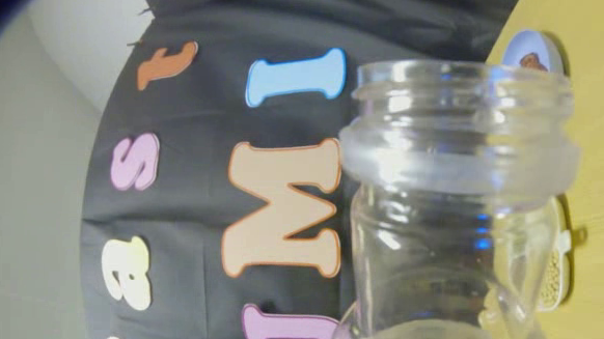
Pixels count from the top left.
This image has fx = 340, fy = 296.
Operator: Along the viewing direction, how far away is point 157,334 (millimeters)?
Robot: Approximately 893 millimeters.
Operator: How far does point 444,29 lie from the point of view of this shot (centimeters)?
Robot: Approximately 82.8 centimeters.
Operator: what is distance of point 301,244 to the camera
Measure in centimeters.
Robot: Approximately 78.8 centimeters.
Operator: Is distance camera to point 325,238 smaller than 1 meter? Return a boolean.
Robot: True
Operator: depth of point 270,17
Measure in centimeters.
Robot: Approximately 104.4 centimeters.
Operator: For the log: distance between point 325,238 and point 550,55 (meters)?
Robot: Approximately 0.623 meters.
